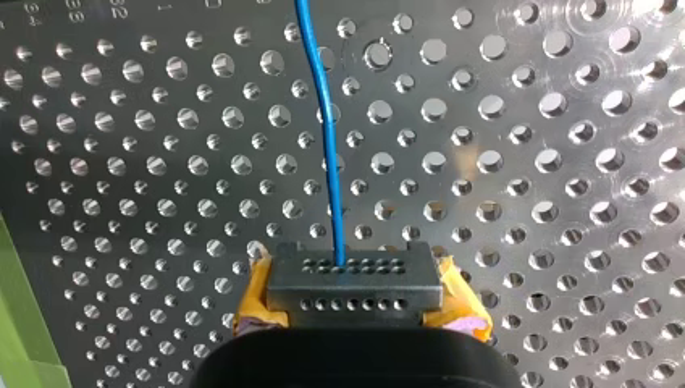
The distance between the lens and the point at (621, 54) is 0.16 metres.
Of the two, the point at (445, 307) and the point at (155, 80), the farther is the point at (155, 80).
As the crow flies, the point at (621, 54) to the point at (291, 67) is 0.11 metres.
In this image, the depth of the point at (590, 369) is roughly 0.21 metres.
The straight-line distance between the point at (445, 307) and the point at (446, 63) is 0.09 metres.
